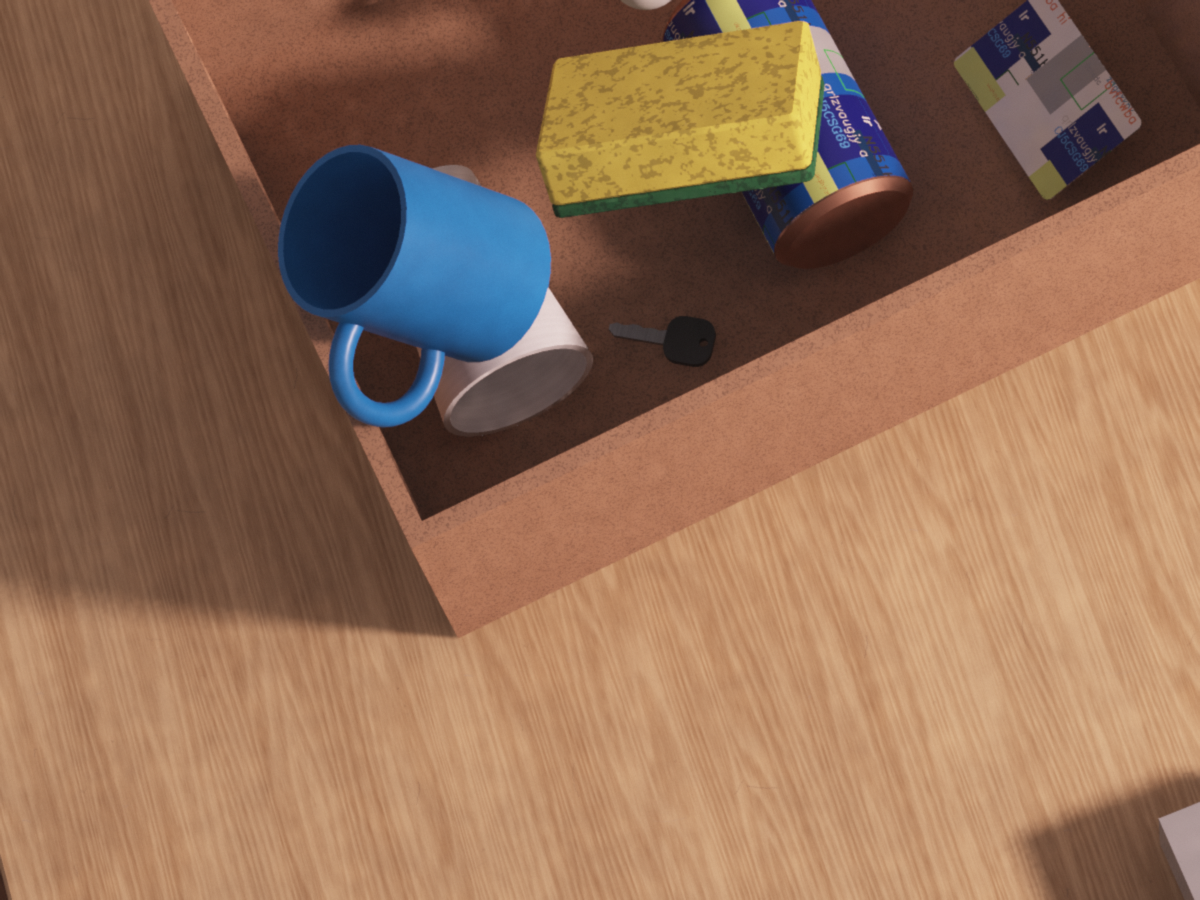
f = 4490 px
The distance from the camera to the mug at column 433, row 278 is one hundred eighty centimetres.
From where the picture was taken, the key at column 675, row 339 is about one hundred ninety-five centimetres away.
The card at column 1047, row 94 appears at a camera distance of one hundred ninety-six centimetres.
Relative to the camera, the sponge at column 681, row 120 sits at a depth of one hundred eighty-six centimetres.
